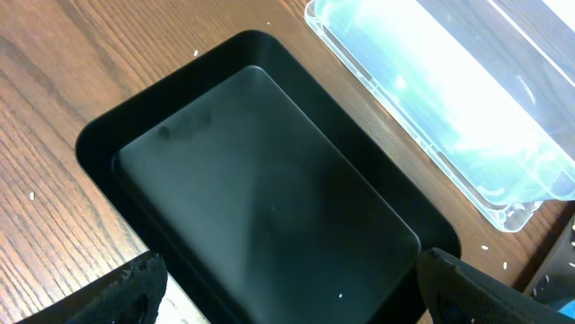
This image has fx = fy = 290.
**Question:** Estimate the distance between the camera and the spot at pixel x=442, y=193. (Unit: cm) Roughly is fine. Answer in a sentence.
**Answer:** It's 29 cm away.

**Question:** Determine the distance from the spot at pixel x=154, y=193 to the spot at pixel x=442, y=193. (Unit: cm) Roughly is fine. Tell me briefly.
**Answer:** roughly 27 cm

**Question:** I want to know how far the spot at pixel x=104, y=310 is from the camera. (Unit: cm) Roughly is fine. Tell me briefly.
**Answer:** Maybe 7 cm.

**Question:** Report the point-to-point distance between the spot at pixel x=456, y=17 and the spot at pixel x=308, y=143. (Unit: cm) Roughly is fine. Answer in a sentence.
**Answer:** They're about 28 cm apart.

